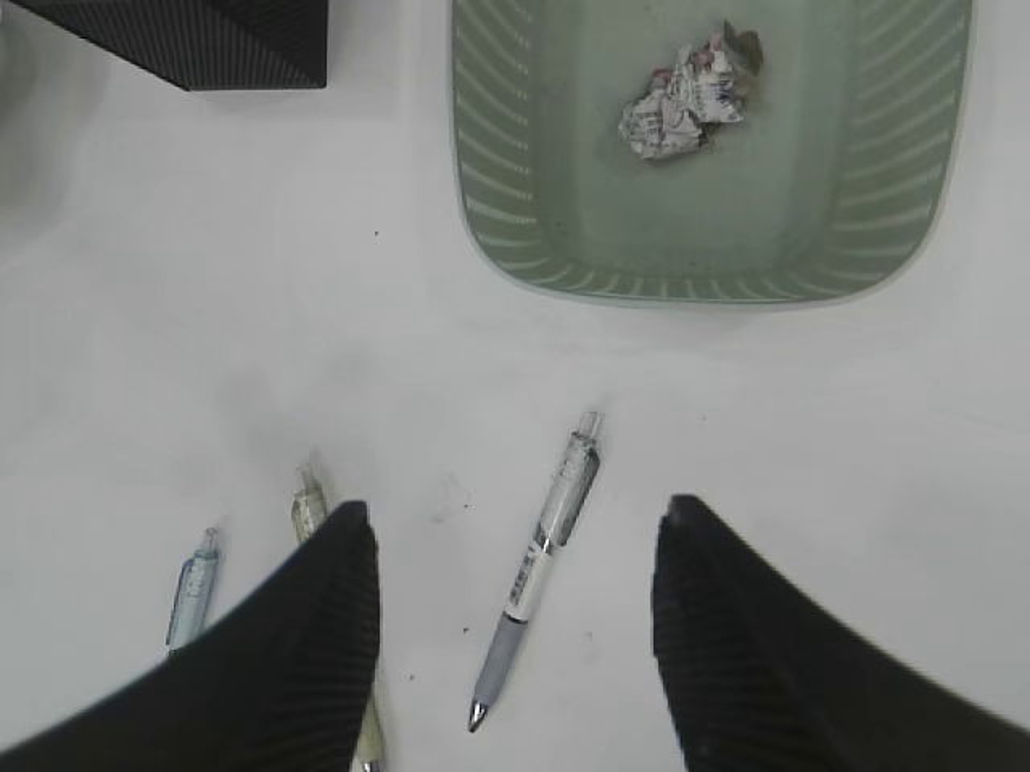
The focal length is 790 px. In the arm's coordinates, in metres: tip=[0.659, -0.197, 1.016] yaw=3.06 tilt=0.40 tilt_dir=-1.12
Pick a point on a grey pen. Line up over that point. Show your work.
Grey pen: at (198, 571)
Going straight down, the gripper lands at: (607, 368)
Offset right in the image ≈ -0.189 m
Offset up in the image ≈ -0.098 m
Image right, in the arm's axes = (cos(yaw), sin(yaw)) = (cos(3.06), sin(3.06)) = (-0.997, 0.082)
Image up, in the arm's axes = (-sin(yaw), cos(yaw)) = (-0.082, -0.997)
Move = offset right × image right + offset up × image up = -0.189 × (-0.997, 0.082) + (-0.098) × (-0.082, -0.997) = (0.196, 0.082) m
Target = tip + move = (0.659, -0.197) + (0.196, 0.082) = (0.855, -0.115) m
Length of the move = √(0.196² + 0.082²) = 0.212 m
Lined up before moving (within 0.02 m)? 0.212 ≥ 0.02, so no
